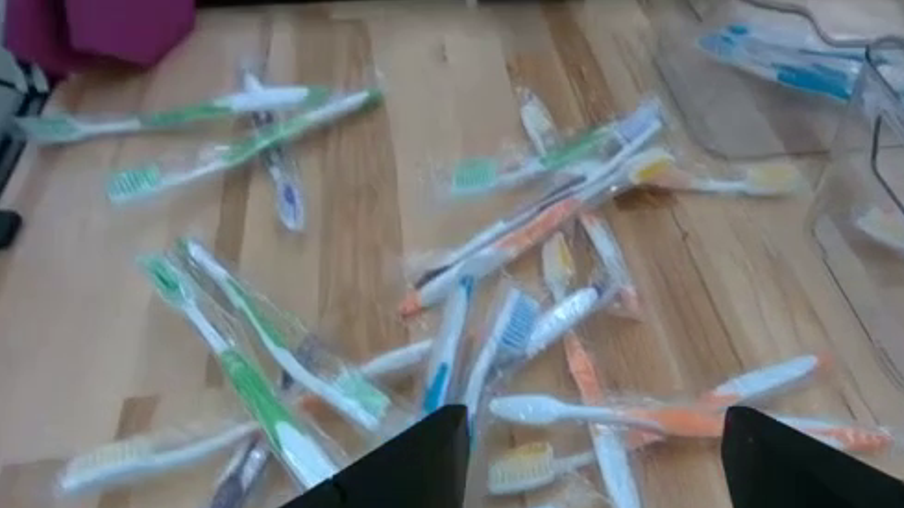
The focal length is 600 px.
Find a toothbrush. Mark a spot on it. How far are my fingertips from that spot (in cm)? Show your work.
Where the fingertips would meet: at (598, 430), depth ≈ 10.9 cm
Toothbrush: at (48, 130), depth ≈ 38.1 cm
Ahead = object depth - fingertip depth = 38.1 - 10.9 = 27.2 cm
Right of the fingertips ≈ -32.4 cm
Down from the fingertips ≈ -14.5 cm
Straight-line distance = √(ahead² + right² + down²) = √(27.2² + (-32.4)² + (-14.5)²) = 44.7 cm
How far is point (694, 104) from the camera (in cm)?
44.1
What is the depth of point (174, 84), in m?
0.43
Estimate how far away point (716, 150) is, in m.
0.41
